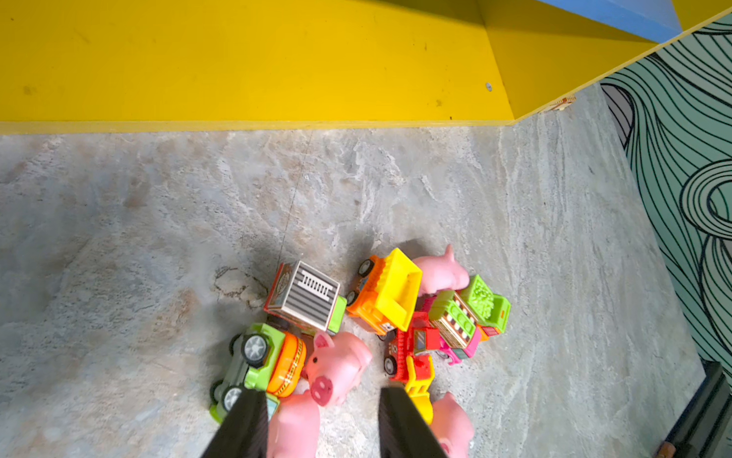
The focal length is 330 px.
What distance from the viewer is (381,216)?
0.26 meters

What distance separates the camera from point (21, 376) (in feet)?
0.41

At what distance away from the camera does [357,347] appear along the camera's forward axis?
192 millimetres

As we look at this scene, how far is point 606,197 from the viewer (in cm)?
50.1

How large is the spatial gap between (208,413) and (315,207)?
0.13 metres

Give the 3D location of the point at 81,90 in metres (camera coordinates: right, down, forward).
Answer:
(-0.143, -0.065, 0.146)

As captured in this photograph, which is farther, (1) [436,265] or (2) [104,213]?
(1) [436,265]

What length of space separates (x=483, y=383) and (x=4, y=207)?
330mm

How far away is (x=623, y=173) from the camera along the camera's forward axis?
0.55m

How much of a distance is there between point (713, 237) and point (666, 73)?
0.805 feet

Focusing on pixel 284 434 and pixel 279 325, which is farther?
pixel 279 325

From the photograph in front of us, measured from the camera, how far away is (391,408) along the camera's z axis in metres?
0.09

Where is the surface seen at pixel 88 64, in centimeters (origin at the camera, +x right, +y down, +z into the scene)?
(-14.3, -7.9, 15.0)

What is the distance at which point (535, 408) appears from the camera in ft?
1.05

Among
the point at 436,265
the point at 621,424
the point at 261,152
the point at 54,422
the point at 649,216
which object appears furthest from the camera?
the point at 649,216

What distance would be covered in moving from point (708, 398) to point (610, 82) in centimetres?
47.1

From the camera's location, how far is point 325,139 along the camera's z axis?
243mm

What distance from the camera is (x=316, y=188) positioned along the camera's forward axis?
231 mm

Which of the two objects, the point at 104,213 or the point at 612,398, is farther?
the point at 612,398

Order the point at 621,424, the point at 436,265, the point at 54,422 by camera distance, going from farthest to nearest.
the point at 621,424, the point at 436,265, the point at 54,422

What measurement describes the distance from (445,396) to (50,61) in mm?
298

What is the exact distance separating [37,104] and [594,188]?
57.5 cm

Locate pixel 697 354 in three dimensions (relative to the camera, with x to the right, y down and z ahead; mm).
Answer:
(482, 171, 563)
